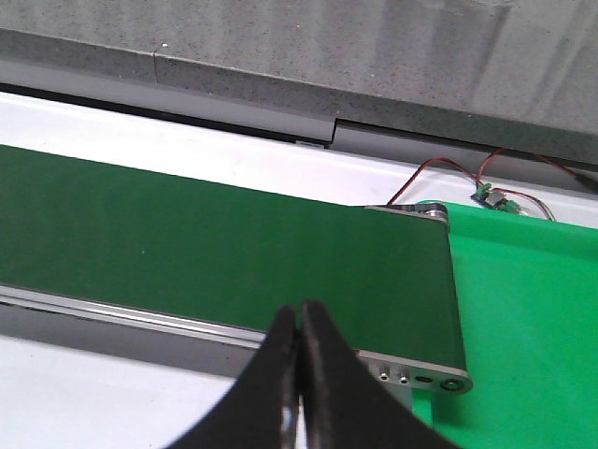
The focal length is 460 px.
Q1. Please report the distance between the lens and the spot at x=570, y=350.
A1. Roughly 0.410 m.

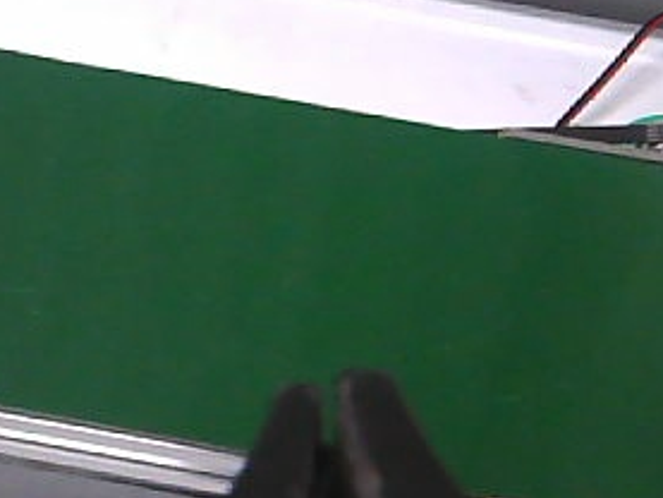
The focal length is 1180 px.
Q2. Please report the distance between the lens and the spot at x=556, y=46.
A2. Roughly 0.574 m.

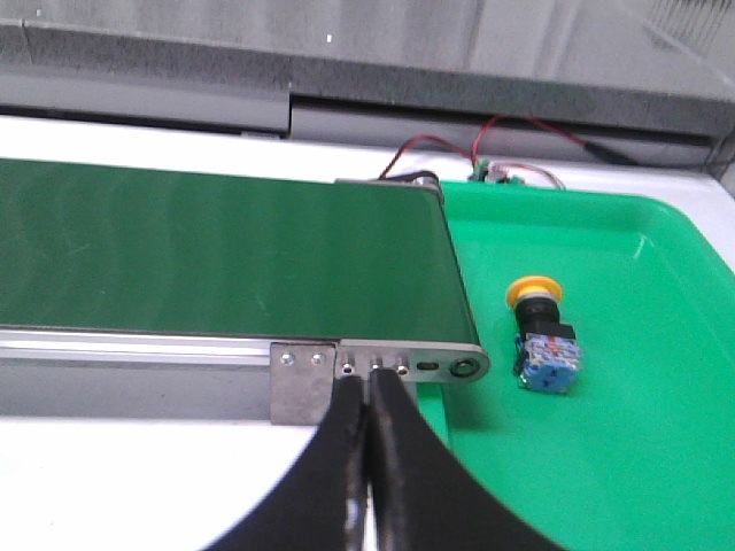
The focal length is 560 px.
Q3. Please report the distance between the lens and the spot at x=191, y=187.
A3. Roughly 0.371 m.

